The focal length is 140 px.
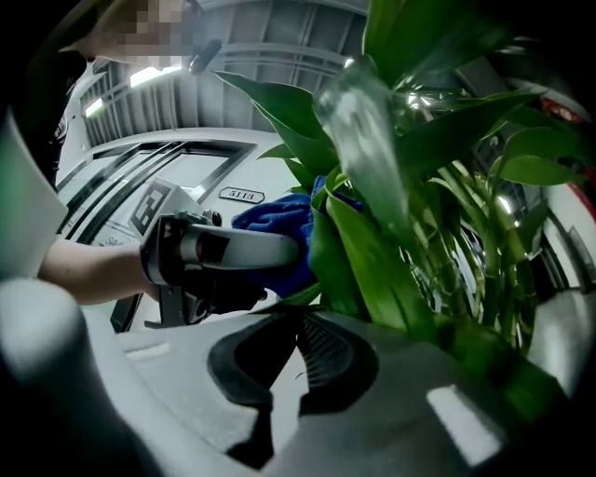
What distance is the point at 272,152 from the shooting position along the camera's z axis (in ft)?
0.798

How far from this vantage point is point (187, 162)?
3.238 feet

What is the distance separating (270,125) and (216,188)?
1.573m

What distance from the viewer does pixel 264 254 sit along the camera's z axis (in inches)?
3.85

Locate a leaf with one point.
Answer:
(372, 271)

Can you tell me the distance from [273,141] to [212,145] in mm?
686

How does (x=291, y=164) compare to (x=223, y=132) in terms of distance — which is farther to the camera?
(x=223, y=132)

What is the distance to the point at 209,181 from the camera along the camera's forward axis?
29.39 inches

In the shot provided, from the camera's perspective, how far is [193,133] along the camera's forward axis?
1383 millimetres

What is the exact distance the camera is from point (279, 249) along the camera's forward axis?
0.100 m

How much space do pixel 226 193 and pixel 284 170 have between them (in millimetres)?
497

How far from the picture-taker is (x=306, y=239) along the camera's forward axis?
0.339ft

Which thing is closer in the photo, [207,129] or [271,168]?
[271,168]

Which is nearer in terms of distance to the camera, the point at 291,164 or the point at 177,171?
the point at 291,164

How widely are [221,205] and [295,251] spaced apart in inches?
28.39

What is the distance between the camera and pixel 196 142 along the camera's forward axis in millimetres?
1109

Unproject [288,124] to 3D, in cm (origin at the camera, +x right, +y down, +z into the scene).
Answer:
(-1.5, -15.1, 15.7)

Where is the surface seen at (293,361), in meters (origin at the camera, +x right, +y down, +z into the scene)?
(-0.016, 0.369, 0.339)
